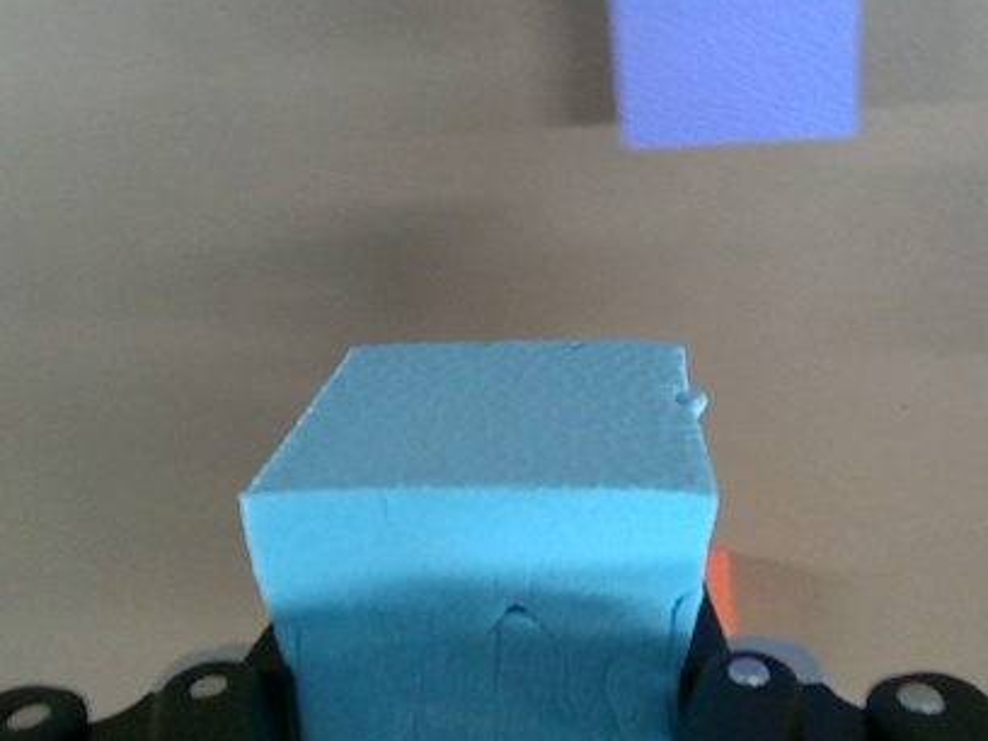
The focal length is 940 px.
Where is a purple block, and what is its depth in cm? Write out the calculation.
Pixel: (734, 20)
Edges: (609, 27), (860, 12)
Apparent span = sqrt((860 - 609)**2 + (27 - 12)**2) = 251 px
True span ~ 5.8 cm
Distance = focal length * true span / apparent span = 940 * 5.8 / 251 = 21.7 cm
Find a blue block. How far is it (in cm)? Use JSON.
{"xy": [490, 599], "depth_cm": 11.3}
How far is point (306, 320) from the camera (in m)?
0.337
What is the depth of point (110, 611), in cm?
40.7
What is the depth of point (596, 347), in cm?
15.4
